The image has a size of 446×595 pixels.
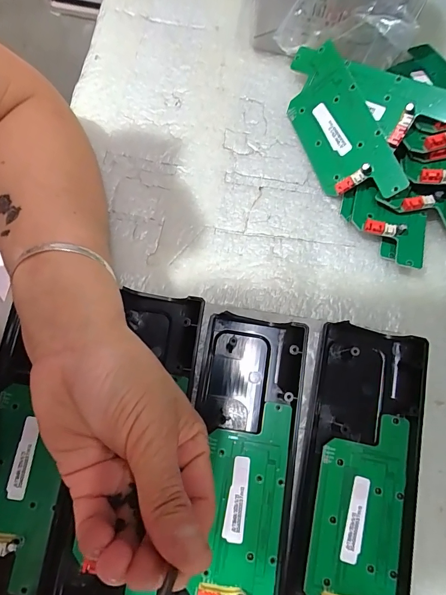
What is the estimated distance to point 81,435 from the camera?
16.8 centimetres

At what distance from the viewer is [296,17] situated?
0.29m

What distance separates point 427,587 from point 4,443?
0.28 meters

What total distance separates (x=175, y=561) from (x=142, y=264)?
194 millimetres

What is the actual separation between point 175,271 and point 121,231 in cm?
5.4

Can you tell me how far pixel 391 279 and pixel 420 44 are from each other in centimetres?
22.1

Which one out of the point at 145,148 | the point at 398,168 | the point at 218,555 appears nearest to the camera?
the point at 218,555

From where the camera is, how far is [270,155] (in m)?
0.30

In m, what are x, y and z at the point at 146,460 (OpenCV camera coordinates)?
(-0.031, 0.066, 0.144)

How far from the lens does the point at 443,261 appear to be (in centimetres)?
27.7

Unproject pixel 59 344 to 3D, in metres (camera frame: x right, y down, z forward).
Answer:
(-0.078, 0.022, 0.168)

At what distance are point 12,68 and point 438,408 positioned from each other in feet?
1.21

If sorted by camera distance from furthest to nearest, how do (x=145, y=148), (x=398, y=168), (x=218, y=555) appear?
(x=145, y=148) > (x=398, y=168) > (x=218, y=555)

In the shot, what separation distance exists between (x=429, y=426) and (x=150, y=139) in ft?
1.01

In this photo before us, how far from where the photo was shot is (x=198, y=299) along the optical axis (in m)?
0.25

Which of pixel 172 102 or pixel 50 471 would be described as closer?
pixel 50 471

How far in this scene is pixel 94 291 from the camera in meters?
0.18

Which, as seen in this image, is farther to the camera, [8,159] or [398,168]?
[398,168]

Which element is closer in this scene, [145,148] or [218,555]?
[218,555]

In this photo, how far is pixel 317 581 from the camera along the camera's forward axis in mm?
214

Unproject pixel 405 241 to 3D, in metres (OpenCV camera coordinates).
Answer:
(0.136, -0.042, 0.263)

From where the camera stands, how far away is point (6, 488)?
222 millimetres

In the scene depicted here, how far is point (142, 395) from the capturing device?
152 mm
